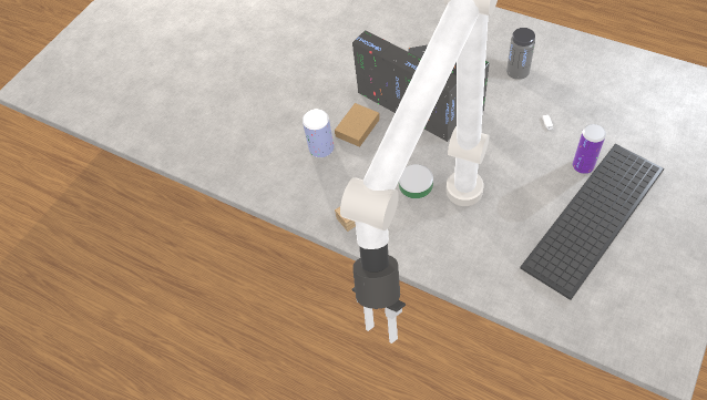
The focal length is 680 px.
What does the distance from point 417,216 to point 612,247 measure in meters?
0.453

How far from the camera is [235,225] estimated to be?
2.397m

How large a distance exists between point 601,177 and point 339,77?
0.754 m

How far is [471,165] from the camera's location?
152.5 cm

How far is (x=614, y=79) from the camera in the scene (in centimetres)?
181.3

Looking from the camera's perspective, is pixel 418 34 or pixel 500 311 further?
pixel 418 34

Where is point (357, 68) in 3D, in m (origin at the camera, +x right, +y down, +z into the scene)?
(0.011, -0.346, 1.778)

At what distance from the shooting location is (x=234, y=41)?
79.51 inches

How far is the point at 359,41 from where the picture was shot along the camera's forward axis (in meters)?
1.706

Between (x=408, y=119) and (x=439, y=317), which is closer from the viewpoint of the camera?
(x=408, y=119)

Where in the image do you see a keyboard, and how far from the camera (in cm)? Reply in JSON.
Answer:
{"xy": [592, 221], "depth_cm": 156.6}

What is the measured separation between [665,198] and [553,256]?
325 millimetres

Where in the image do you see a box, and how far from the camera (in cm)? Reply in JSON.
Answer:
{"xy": [357, 124], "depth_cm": 176.6}

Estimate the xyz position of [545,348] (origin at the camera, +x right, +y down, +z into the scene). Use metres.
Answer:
(0.587, 0.453, 2.053)

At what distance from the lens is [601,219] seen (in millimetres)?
1563

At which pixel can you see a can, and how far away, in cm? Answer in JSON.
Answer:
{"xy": [416, 181], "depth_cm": 164.5}

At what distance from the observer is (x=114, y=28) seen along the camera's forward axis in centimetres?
209.7

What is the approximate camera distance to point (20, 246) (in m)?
2.427

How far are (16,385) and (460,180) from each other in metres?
1.558

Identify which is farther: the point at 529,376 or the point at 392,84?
the point at 529,376
